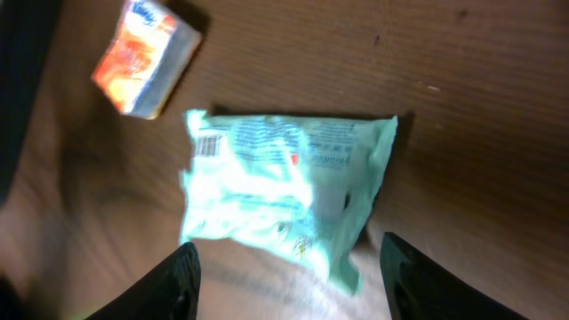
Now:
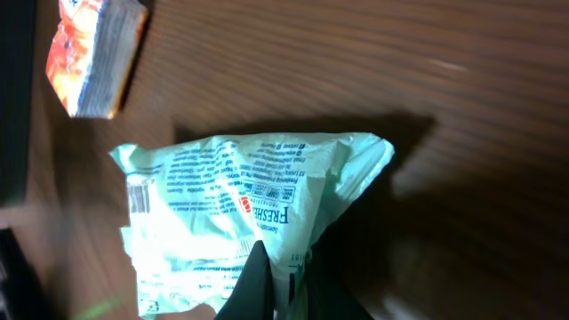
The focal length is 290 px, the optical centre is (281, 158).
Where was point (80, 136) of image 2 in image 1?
[103, 137]
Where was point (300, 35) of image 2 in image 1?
[336, 64]
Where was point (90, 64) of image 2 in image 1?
[154, 73]
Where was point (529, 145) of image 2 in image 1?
[473, 129]
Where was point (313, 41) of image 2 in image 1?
[345, 68]
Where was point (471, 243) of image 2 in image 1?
[446, 186]
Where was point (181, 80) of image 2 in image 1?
[230, 90]
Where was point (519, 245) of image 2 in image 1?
[471, 184]
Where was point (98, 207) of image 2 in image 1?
[119, 201]
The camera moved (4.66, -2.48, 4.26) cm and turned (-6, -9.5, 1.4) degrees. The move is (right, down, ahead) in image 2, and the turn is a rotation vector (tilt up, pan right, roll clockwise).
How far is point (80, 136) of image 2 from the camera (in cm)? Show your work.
Same point in image 1: (103, 137)
Lens distortion: small
Corrected for the turn = (103, 137) rotated by (6, 9.5, -1.4) degrees = (161, 113)
Disparity in x = 161 − 80 = 81 px
Pixels from centre = 161 − 281 = -120 px
Depth = (focal length × move right − pixels from centre × move ahead) ÷ disparity = (290 × 4.66 − (-120) × 4.26) ÷ 81 = (1351.4 − (-511.2)) ÷ 81 = 1862.6 ÷ 81 = 23.0 cm
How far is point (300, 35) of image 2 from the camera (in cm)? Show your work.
Same point in image 1: (336, 64)
Lens distortion: small
Corrected for the turn = (336, 64) rotated by (6, 9.5, -1.4) degrees = (389, 21)
Disparity in x = 389 − 300 = 89 px
Pixels from centre = 389 − 281 = 108 px
Depth = (focal length × move right − pixels from centre × move ahead) ÷ disparity = (290 × 4.66 − 108 × 4.26) ÷ 89 = (1351.4 − 460.08) ÷ 89 = 891.32 ÷ 89 = 10.0 cm
